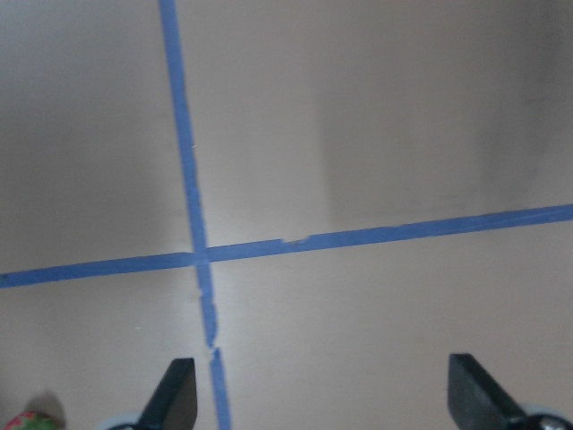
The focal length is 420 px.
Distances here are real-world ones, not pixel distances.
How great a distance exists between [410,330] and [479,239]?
0.072 meters

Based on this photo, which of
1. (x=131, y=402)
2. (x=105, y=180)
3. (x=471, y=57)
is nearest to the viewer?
(x=471, y=57)

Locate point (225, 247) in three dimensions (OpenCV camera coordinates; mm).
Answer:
(-40, 20, 269)

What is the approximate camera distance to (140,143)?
0.262 metres

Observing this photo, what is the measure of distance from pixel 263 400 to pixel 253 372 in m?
0.022

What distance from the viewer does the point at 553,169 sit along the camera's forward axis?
0.249 metres

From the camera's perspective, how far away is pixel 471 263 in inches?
10.27

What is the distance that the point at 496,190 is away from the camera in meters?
0.253

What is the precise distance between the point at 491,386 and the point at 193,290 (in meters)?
0.196

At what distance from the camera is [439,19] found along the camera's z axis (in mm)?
239

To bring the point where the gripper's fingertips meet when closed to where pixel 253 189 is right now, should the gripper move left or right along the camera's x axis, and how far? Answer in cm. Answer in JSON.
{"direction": "left", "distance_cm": 3.4}

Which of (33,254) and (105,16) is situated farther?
(33,254)

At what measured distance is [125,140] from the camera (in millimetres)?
262

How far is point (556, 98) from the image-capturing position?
24.2 cm

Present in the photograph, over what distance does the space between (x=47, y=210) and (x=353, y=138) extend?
20.3cm

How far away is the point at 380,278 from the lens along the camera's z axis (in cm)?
26.6

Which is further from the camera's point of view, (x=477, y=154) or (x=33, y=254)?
(x=33, y=254)

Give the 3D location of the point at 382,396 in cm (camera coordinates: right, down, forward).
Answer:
(6.4, 12.1, 27.9)

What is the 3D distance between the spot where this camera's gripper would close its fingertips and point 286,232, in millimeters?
116

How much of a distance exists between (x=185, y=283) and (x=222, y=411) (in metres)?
0.094

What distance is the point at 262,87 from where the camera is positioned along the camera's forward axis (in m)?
0.252

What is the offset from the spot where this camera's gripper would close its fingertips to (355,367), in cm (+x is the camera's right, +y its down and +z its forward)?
(3.3, 4.3, 11.6)

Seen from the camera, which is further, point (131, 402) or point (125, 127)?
point (131, 402)

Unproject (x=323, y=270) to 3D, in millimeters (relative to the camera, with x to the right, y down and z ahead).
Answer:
(23, 35, 267)

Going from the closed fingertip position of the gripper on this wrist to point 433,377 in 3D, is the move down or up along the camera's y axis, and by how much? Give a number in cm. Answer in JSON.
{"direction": "down", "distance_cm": 4.9}

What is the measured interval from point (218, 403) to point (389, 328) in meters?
0.128

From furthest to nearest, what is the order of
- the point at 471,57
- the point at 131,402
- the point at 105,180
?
1. the point at 131,402
2. the point at 105,180
3. the point at 471,57
